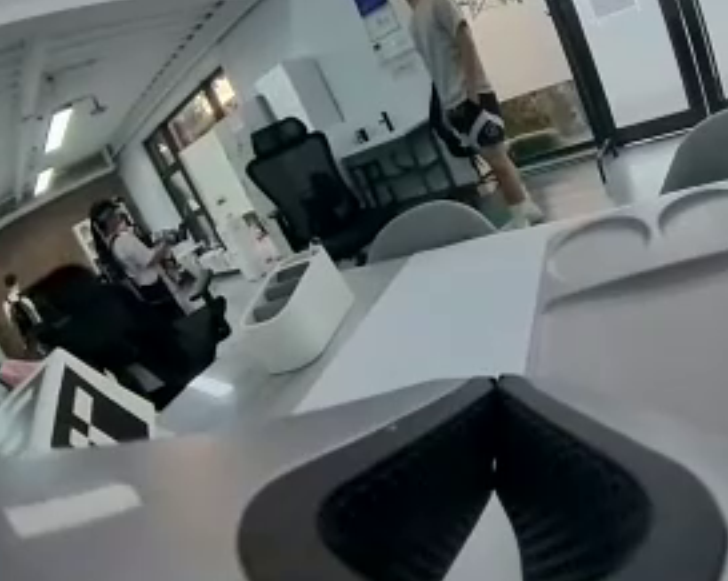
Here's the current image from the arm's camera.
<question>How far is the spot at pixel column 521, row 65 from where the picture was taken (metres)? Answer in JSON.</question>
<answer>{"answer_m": 2.36}</answer>
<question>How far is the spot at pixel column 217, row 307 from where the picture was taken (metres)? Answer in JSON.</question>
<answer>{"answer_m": 2.14}</answer>
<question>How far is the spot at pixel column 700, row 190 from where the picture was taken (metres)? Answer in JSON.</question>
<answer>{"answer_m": 0.26}</answer>
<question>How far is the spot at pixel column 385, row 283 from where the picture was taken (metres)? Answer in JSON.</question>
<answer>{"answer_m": 0.67}</answer>
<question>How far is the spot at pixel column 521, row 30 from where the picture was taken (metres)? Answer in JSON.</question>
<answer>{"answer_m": 2.19}</answer>
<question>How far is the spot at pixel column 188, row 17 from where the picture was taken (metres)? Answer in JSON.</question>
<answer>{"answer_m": 3.31}</answer>
